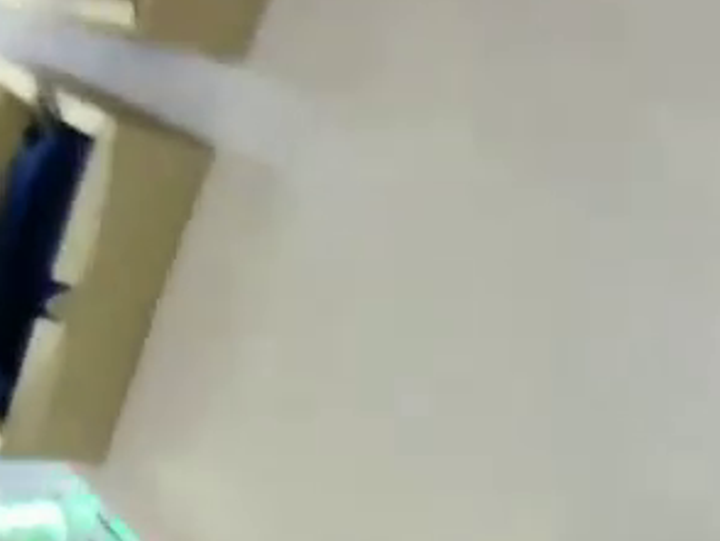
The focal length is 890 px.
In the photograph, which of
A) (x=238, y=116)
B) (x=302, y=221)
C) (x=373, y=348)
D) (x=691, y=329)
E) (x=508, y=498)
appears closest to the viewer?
(x=691, y=329)

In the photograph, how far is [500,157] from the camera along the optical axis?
433 millimetres

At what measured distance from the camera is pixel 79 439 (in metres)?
0.601

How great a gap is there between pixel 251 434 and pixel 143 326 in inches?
5.12

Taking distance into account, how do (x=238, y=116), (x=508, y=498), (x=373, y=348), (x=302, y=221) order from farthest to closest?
(x=238, y=116) → (x=302, y=221) → (x=373, y=348) → (x=508, y=498)

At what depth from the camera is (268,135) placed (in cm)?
55.0

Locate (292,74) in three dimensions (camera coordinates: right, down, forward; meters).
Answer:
(-0.042, -0.122, 0.545)

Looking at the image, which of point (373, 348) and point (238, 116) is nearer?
point (373, 348)

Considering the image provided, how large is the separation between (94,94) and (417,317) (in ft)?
1.276

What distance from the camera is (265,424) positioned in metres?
0.512

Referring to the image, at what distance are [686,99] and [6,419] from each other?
1.624 feet

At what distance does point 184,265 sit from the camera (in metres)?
0.587

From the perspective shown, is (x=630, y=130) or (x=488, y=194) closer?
(x=630, y=130)

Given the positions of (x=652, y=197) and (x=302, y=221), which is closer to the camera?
(x=652, y=197)

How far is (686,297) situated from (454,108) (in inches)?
6.42

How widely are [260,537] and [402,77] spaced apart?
27.3cm

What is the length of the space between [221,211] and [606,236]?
27.0 cm

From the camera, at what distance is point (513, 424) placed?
1.322ft

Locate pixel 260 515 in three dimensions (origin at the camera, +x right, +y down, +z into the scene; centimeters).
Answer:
(-5.9, 14.1, 50.2)

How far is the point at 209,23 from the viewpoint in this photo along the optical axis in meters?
0.558

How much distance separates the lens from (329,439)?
476 mm

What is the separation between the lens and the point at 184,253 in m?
0.589

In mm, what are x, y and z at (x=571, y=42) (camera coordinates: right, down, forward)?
(100, -112, 415)
